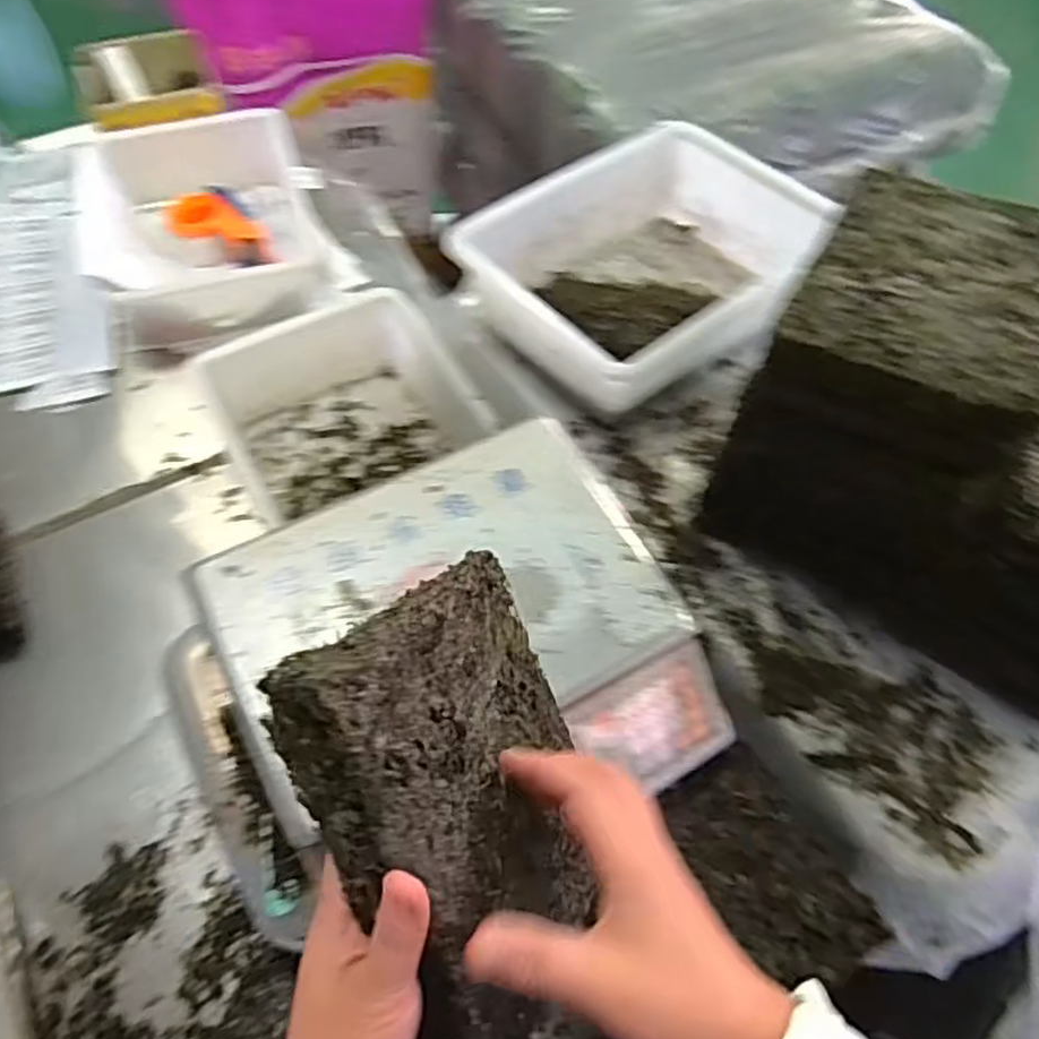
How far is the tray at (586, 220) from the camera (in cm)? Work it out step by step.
Edge pixels: (501, 340), (792, 178)
True span across the view ~ 37.3 cm
Apparent span = sqrt((792 - 501)**2 + (340 - 178)**2) = 333 px
Focal length ~ 780 px
Distance = focal length * true span / apparent span = 780 * 37.3 / 333 = 87.4 cm
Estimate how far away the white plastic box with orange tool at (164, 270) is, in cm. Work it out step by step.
Edge pixels: (80, 250), (302, 167)
True span across the view ~ 33.6 cm
Apparent span = sqrt((302 - 80)**2 + (250 - 167)**2) = 237 px
Distance = focal length * true span / apparent span = 780 * 33.6 / 237 = 110.6 cm
